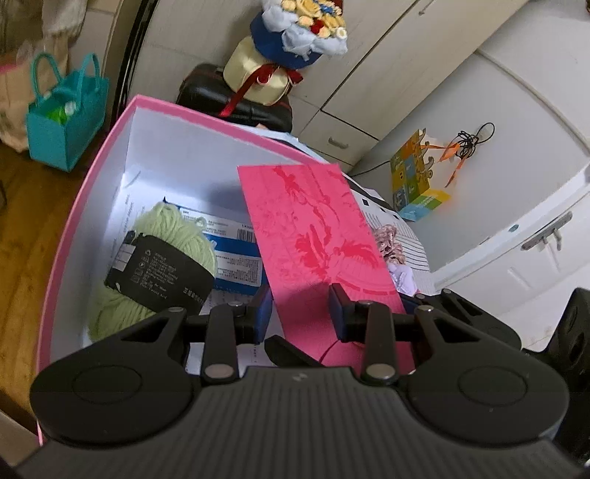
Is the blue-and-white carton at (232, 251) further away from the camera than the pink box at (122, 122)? Yes
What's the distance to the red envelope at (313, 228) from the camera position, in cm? The depth is 18.6 cm.
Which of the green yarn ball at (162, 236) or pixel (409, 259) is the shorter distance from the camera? That would be the green yarn ball at (162, 236).
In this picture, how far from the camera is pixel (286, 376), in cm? Depth: 5.8 cm.
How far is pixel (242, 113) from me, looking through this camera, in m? 0.703 m from the camera.
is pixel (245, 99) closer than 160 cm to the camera Yes
